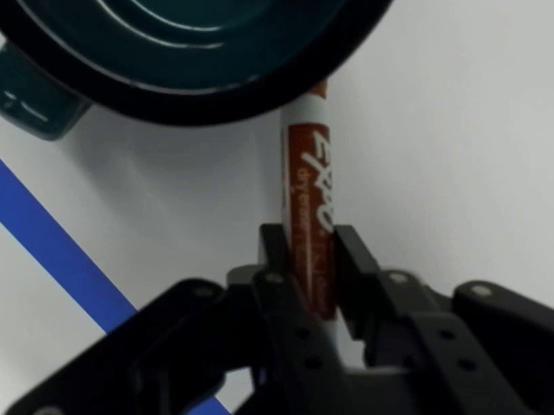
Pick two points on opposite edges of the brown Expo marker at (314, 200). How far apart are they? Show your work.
Real size ≈ 1.6 cm
Endpoints: (284, 201), (333, 200)
Apparent size = √((333 − 284)² + (201 − 200)²) = 49 px
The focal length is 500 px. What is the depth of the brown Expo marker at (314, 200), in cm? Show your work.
Depth = focal length × real size / apparent size = 500 × 1.6 / 49 = 16.3 cm
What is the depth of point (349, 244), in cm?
14.9
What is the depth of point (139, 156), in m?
0.227
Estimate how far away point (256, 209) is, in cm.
23.6
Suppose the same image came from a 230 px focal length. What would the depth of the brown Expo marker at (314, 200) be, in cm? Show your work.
Depth = focal length × real size / apparent size = 230 × 1.6 / 49 = 7.5 cm
